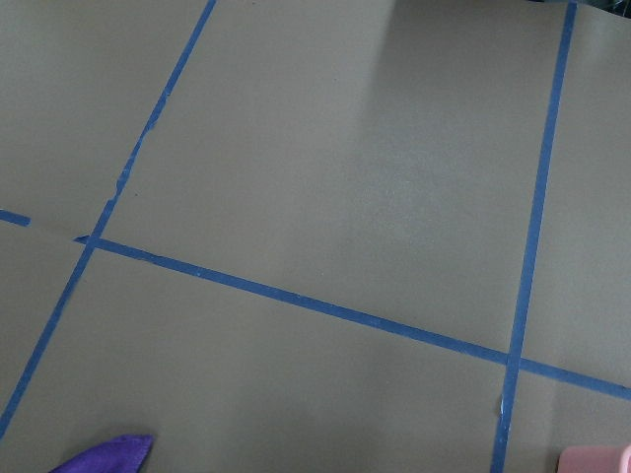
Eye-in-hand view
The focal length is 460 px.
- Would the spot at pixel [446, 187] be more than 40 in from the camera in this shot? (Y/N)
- N.
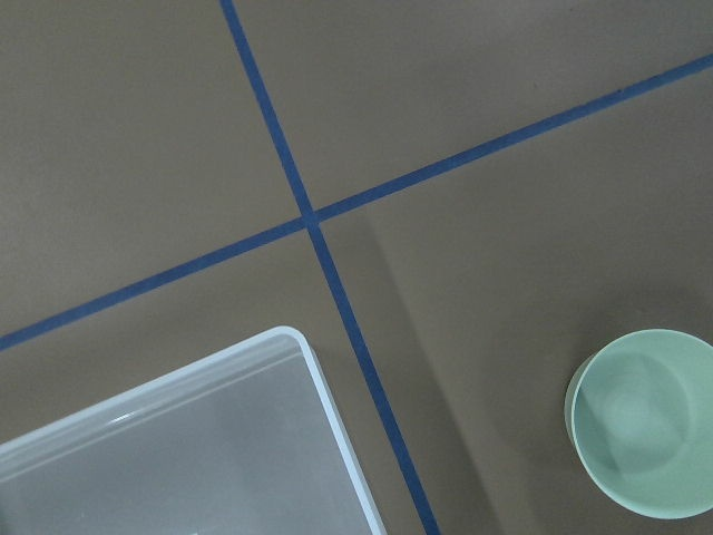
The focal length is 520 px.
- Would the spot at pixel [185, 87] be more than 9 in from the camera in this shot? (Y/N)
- Y.
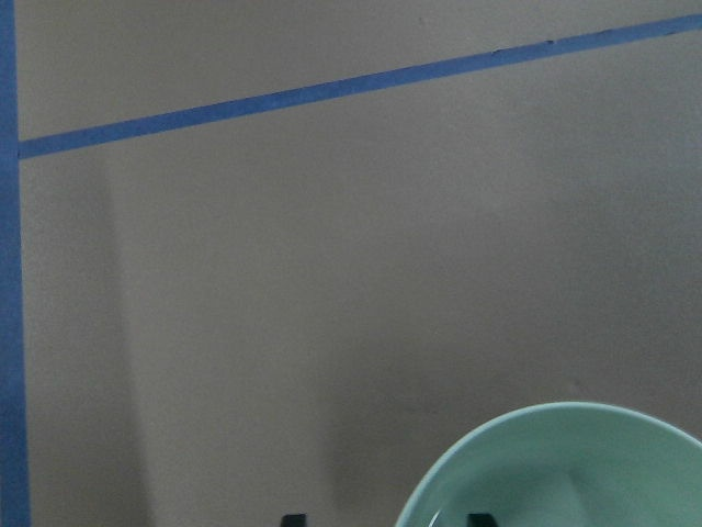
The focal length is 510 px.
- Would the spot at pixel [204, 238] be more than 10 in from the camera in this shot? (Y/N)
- N.
